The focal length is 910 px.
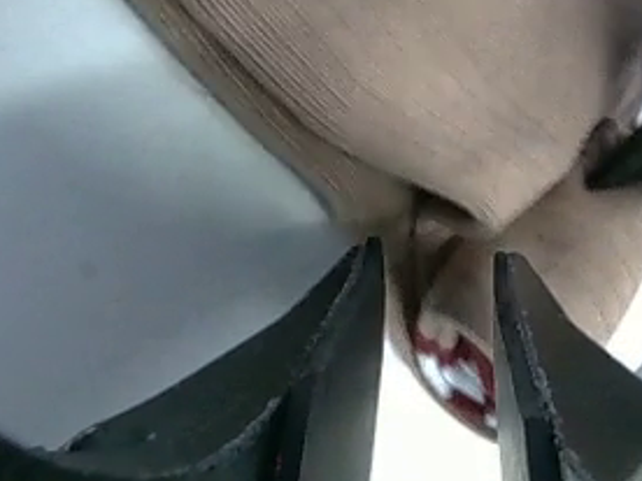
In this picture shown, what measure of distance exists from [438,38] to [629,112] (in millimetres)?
57

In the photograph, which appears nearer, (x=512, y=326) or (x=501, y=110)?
(x=512, y=326)

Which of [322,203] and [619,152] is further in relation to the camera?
[619,152]

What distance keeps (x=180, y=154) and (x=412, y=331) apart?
6.6 centimetres

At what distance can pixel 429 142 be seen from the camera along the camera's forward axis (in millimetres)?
149

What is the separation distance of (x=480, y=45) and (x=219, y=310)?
2.48 inches

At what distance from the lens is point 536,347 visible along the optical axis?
0.331ft

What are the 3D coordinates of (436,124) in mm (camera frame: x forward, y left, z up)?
(150, -19, 19)

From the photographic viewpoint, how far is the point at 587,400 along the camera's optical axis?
0.085 m

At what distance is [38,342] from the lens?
12.4 cm

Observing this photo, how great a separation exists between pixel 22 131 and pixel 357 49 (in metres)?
0.050

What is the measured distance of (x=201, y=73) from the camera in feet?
0.410

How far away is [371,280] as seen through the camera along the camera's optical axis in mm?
150

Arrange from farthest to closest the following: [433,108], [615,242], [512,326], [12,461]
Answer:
[615,242]
[433,108]
[512,326]
[12,461]

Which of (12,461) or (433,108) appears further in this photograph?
(433,108)

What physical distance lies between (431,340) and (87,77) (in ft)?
0.275

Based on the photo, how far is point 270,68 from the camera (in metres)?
0.128

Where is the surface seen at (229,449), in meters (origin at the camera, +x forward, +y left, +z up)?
(0.078, 0.007, -0.017)

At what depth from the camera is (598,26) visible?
6.79 inches

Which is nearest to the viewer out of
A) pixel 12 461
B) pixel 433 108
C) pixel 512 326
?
pixel 12 461

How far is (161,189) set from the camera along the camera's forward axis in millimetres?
130

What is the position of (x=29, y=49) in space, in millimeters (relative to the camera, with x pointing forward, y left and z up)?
(109, 33, 22)

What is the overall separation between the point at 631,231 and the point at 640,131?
2.0 cm
